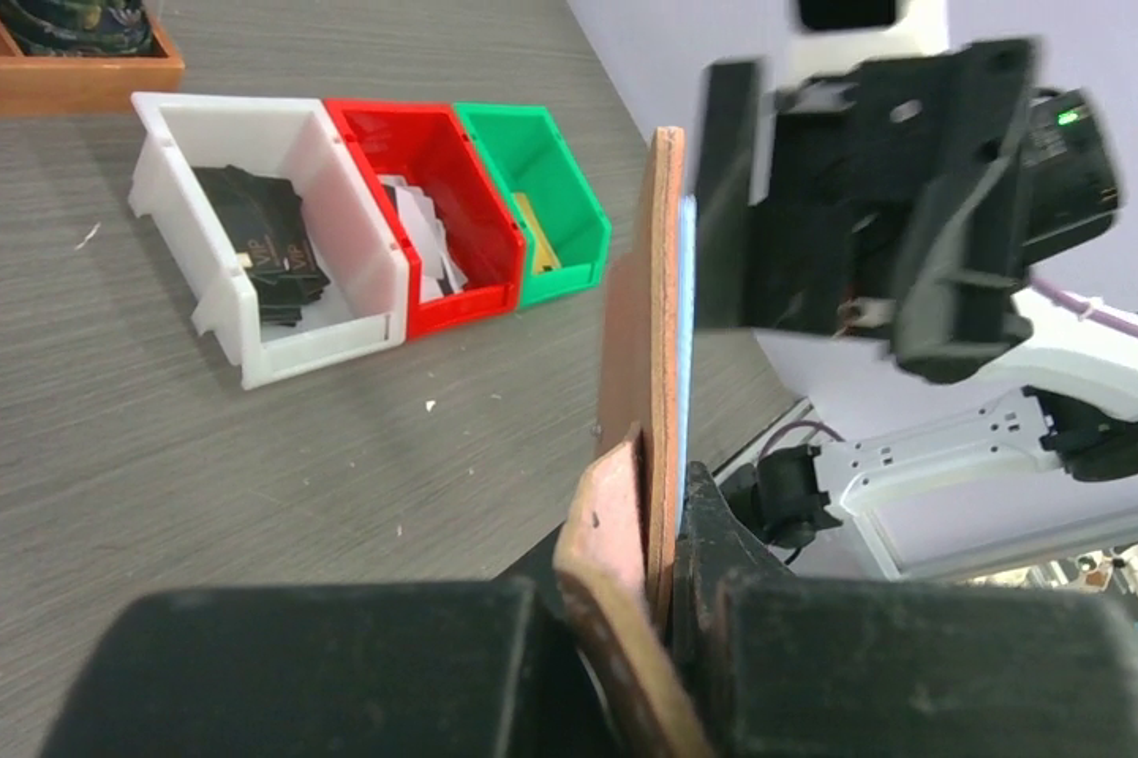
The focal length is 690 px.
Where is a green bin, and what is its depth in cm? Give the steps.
Pixel: (504, 133)
Edges: (511, 104), (574, 293)
Size in pixels = √((574 - 511)² + (293 - 104)²) = 199 px
Actual size ≈ 18.7 cm
Distance from the camera = focal length × actual size / size in pixels = 690 × 18.7 / 199 = 64.8 cm
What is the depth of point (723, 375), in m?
0.87
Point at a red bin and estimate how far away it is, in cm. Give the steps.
Pixel: (388, 133)
Edges: (400, 103), (476, 319)
Size in pixels = √((476 - 400)² + (319 - 103)²) = 229 px
Actual size ≈ 18.4 cm
Distance from the camera = focal length × actual size / size in pixels = 690 × 18.4 / 229 = 55.4 cm
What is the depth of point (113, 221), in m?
0.44
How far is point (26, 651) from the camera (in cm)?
33.6
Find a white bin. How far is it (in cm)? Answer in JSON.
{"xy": [166, 150], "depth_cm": 40.1}
